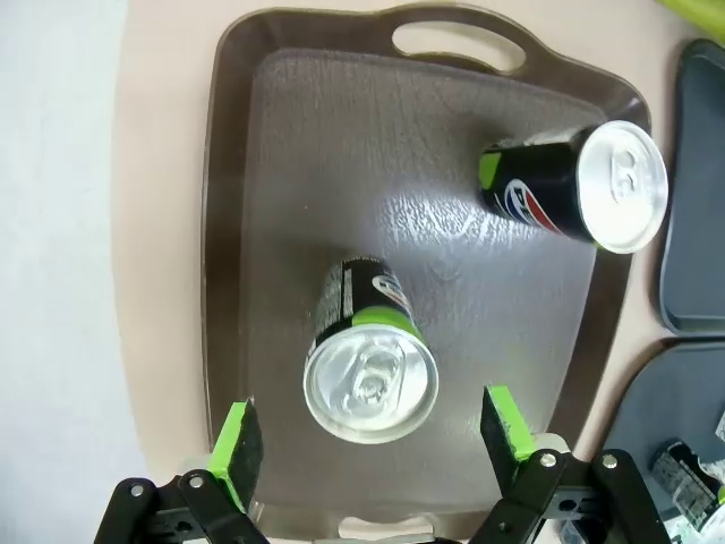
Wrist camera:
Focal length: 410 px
<question>Based on this photo, what's the distance between the green-marked can at (372,379) and the brown tray at (340,147)?</question>
<answer>approximately 149 mm</answer>
<question>Depth order question: does pixel (716,325) come after the brown tray at (340,147) going away from the camera?</question>
<answer>yes</answer>
<question>From where the camera stands, is the green-marked can at (372,379) or pixel (421,307) closer?</question>
<answer>the green-marked can at (372,379)</answer>
<question>Tell me the distance between the camera and pixel (452,40).</question>
<answer>approximately 226 mm</answer>
<question>For this image, determine the depth of pixel (428,419).</question>
<answer>approximately 298 mm</answer>
<question>How far into the scene is pixel (341,337), counting from the camera?</question>
<answer>approximately 148 mm</answer>
